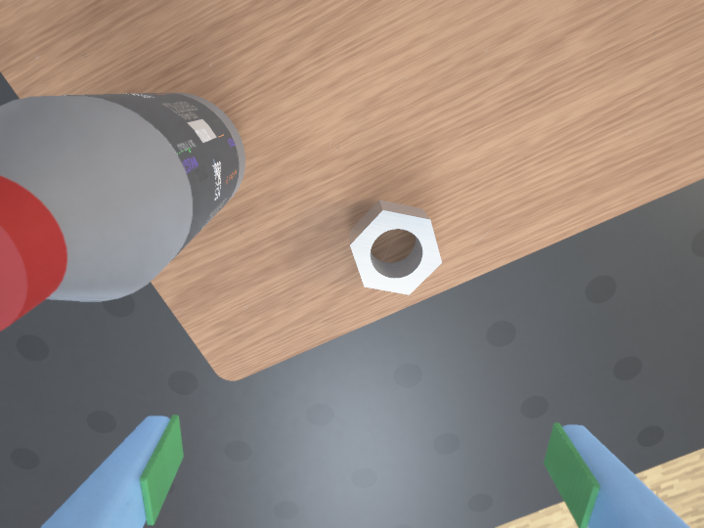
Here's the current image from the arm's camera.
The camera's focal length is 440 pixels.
### Hey, which is nearer the camera, pixel x=537, y=220 or the bottle seen at x=106, y=191?
a. pixel x=537, y=220
b. the bottle seen at x=106, y=191
b

### What's the z-distance of the nut seen at x=403, y=269 from the camera?
a. 4.3 inches
b. 8.7 inches
c. 6.1 inches
d. 12.2 inches
b

### What's the z-distance of pixel x=538, y=324 from the camera?
a. 1.2 inches
b. 9.8 inches
c. 2.4 inches
d. 4.9 inches
b

